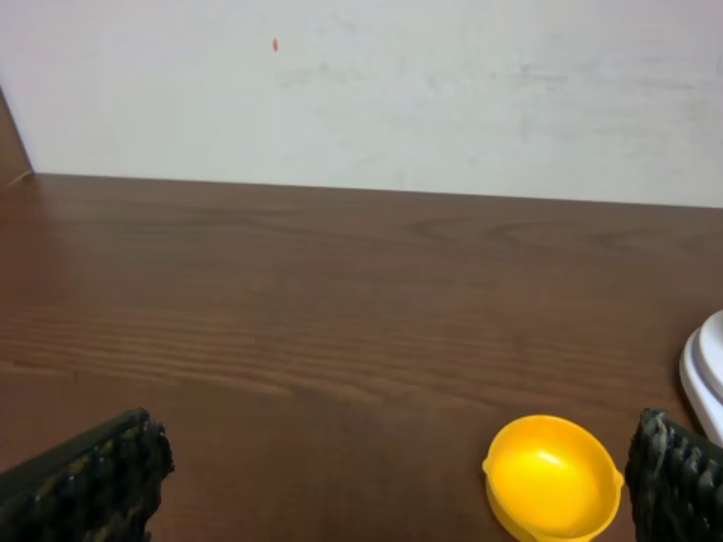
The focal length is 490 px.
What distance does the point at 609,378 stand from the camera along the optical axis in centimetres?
32.5

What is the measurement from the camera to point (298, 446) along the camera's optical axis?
29.3cm

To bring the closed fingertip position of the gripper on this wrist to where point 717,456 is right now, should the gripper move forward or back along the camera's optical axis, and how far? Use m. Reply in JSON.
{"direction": "back", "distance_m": 0.024}

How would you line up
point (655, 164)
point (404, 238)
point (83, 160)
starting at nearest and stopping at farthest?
point (404, 238), point (655, 164), point (83, 160)

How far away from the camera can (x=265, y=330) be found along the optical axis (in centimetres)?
38.7

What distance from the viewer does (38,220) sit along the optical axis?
564mm

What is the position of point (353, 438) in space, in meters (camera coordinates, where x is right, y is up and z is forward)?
(-0.004, -0.101, 0.295)

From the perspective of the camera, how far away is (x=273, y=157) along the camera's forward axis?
0.616 m

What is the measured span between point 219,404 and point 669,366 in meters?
0.313

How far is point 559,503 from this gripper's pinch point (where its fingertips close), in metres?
0.198

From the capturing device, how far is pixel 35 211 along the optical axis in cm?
58.3

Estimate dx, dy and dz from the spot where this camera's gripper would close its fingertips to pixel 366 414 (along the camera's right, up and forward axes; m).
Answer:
(-0.003, -0.057, 0.215)

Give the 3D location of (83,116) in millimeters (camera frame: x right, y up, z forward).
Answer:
(-340, 190, 629)

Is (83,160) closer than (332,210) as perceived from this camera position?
No

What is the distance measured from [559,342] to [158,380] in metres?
0.289

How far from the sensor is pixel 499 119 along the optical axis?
0.541m

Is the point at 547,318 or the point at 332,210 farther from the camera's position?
the point at 332,210

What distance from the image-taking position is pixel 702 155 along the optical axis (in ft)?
1.745

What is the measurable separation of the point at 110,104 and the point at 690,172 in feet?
2.291

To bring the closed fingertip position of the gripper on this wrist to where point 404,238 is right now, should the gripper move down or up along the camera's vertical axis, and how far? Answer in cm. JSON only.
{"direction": "up", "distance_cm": 6.7}

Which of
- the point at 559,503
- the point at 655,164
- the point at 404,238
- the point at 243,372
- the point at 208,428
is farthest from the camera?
the point at 655,164

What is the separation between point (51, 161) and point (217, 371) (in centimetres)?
48.9

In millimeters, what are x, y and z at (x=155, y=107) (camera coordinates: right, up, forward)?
(-245, 196, 607)

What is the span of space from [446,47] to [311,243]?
0.830 feet

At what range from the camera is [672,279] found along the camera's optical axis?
1.379 feet

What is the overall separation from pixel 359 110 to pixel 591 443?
44.0 cm

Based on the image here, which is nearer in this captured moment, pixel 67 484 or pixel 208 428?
pixel 67 484
